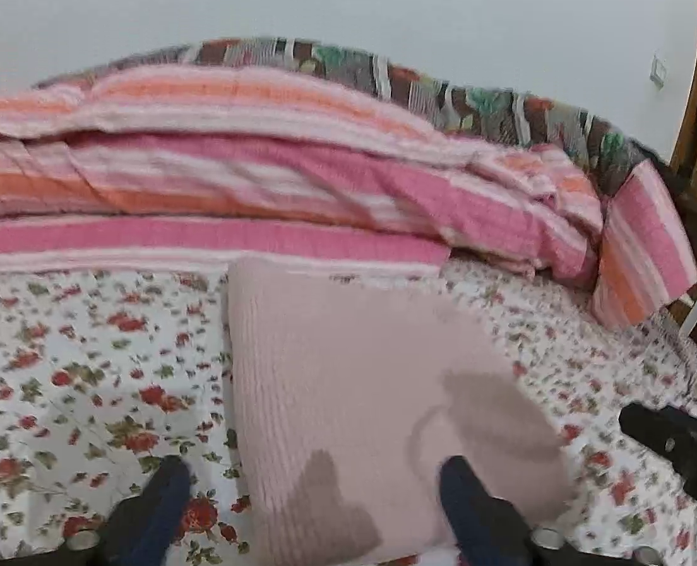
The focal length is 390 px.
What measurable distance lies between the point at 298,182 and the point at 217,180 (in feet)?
0.33

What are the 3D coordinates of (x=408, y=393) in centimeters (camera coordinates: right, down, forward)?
(3.9, 6.9, 23.7)

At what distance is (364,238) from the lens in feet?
1.72

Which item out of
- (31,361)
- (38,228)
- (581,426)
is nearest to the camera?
(31,361)

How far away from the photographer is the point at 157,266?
0.39m

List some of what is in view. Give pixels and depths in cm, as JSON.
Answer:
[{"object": "flowered bedsheet", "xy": [5, 413], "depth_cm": 18.2}, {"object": "patterned blanket", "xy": [447, 91], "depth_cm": 64.3}]

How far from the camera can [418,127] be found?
56.4 cm

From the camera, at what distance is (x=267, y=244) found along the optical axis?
464 mm

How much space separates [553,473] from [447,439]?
73mm

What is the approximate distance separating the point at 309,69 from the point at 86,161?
1.119 feet

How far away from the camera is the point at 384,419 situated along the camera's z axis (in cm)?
21.2

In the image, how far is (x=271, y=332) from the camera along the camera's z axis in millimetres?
271

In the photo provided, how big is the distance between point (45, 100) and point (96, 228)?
0.23 meters

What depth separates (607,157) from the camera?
58.3 centimetres

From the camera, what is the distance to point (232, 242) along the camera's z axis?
1.475ft

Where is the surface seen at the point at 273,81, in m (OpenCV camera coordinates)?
(-0.093, -0.277, 0.469)

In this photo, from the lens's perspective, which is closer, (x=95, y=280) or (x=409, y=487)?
(x=409, y=487)

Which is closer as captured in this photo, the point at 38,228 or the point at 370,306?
the point at 370,306
